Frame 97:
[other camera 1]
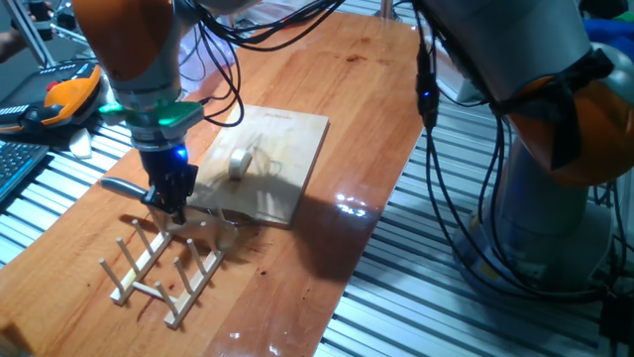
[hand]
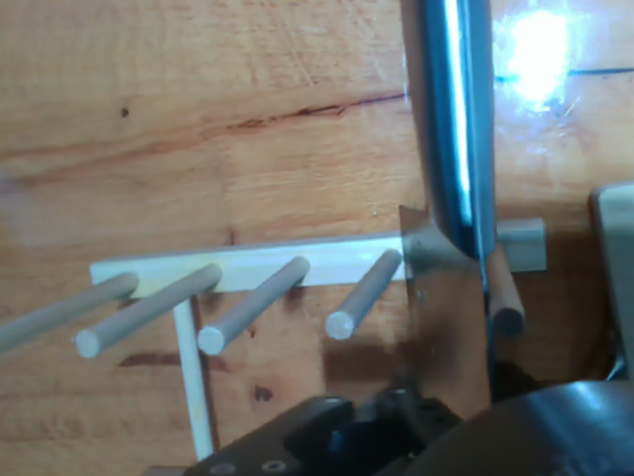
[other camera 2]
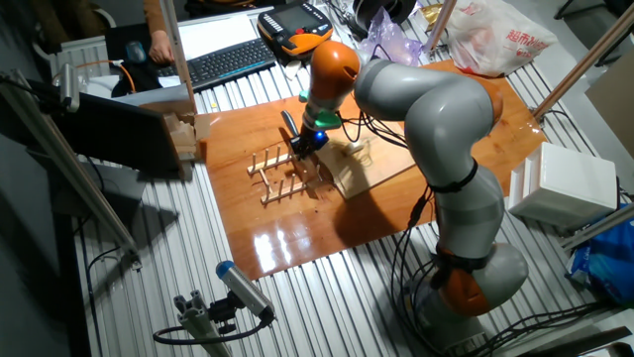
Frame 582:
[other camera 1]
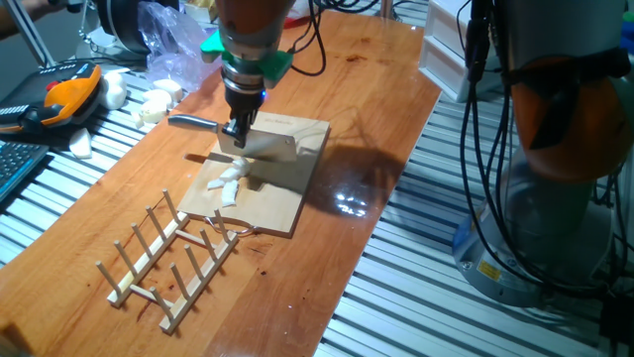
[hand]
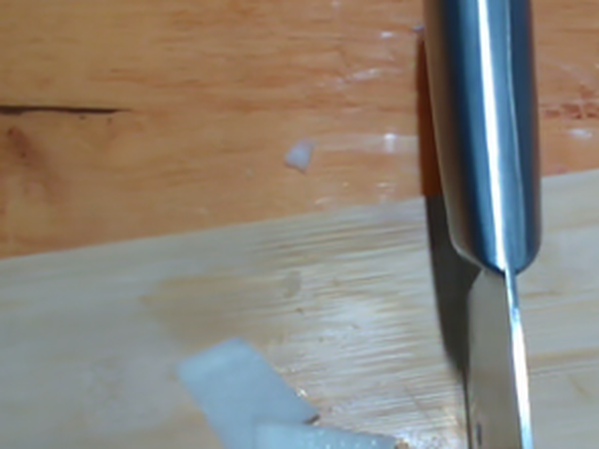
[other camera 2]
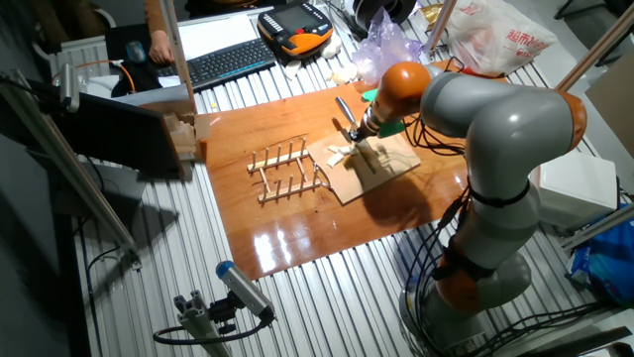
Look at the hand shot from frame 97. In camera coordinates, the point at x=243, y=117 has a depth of 285 millimeters.
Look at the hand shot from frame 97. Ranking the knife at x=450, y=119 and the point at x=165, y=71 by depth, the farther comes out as the point at x=165, y=71.
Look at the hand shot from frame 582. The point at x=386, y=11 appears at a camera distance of 315 millimeters.
